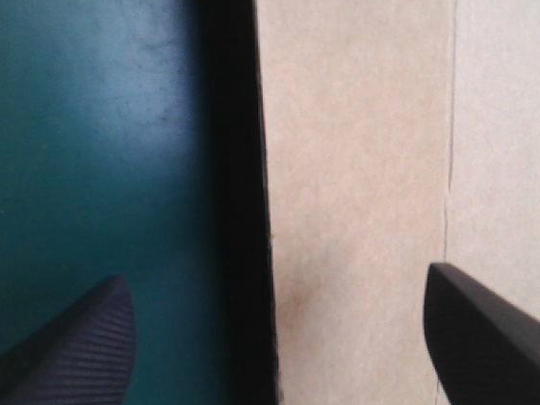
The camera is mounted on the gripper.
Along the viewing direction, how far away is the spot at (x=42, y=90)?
~12.8 cm
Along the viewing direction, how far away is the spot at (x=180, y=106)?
~14.2 cm
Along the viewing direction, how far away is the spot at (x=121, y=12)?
~13.0 cm
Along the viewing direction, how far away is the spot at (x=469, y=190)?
~20.2 cm
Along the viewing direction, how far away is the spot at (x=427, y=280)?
~11.8 cm
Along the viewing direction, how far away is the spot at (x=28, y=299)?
~13.7 cm
